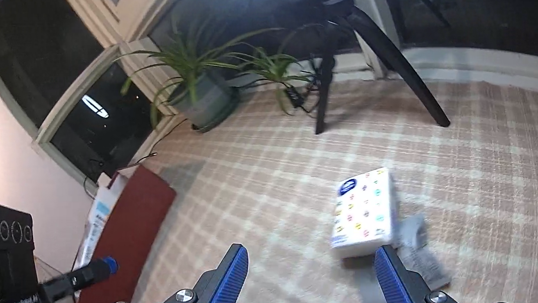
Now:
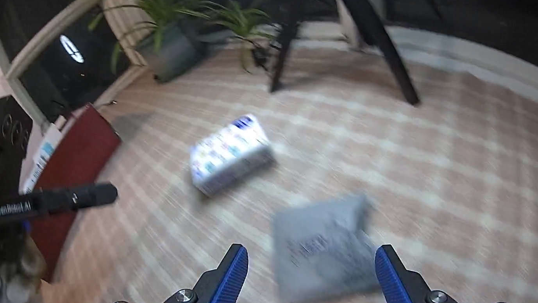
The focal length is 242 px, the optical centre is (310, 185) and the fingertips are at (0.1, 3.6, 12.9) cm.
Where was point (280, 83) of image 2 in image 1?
[324, 124]
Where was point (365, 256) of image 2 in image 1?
[428, 266]
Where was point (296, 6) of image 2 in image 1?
[328, 56]
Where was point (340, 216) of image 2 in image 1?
[405, 238]
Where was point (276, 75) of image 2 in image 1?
[319, 116]
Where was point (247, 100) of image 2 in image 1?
[296, 143]
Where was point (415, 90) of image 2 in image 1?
[443, 111]
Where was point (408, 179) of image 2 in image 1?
[451, 196]
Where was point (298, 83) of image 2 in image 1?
[340, 120]
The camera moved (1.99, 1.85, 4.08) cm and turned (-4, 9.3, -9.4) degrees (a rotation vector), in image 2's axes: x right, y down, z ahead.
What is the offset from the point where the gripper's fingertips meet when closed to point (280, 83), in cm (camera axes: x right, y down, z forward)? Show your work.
Match in image 1: (324, 124)
Lens distortion: too large to triangulate
Depth by eye ≈ 29.0 cm
Right of the camera ≈ -3.8 cm
Down from the camera ≈ -13.1 cm
Offset = (right, down, depth) - fingertips = (-3.8, -13.1, 29.0) - (0.1, 3.6, 12.9) = (-3.9, -16.7, 16.1) cm
Would the fingertips close on that exact spot? no
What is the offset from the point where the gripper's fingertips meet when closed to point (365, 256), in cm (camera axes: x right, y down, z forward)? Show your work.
Match in image 1: (428, 266)
Lens distortion: too large to triangulate
Depth by eye ≈ 13.9 cm
Right of the camera ≈ 3.4 cm
Down from the camera ≈ 4.3 cm
Offset = (right, down, depth) - fingertips = (3.4, 4.3, 13.9) - (0.1, 3.6, 12.9) = (3.3, 0.7, 1.0) cm
Would the fingertips close on that exact spot? maybe
